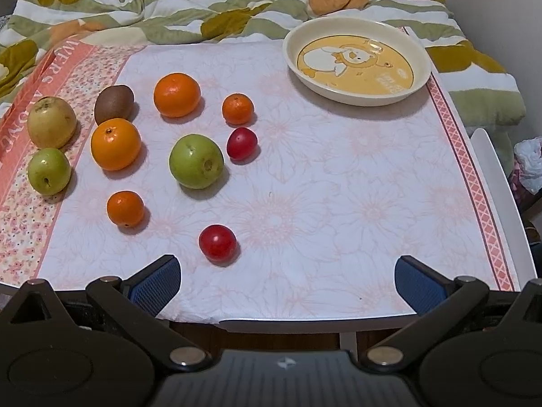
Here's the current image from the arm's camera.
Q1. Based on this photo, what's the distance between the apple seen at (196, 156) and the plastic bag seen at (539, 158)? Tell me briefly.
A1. I get 832 millimetres.

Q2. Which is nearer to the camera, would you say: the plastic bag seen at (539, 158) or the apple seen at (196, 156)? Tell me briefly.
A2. The apple, it seems.

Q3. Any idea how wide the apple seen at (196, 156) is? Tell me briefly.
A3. That'd be about 52 millimetres.

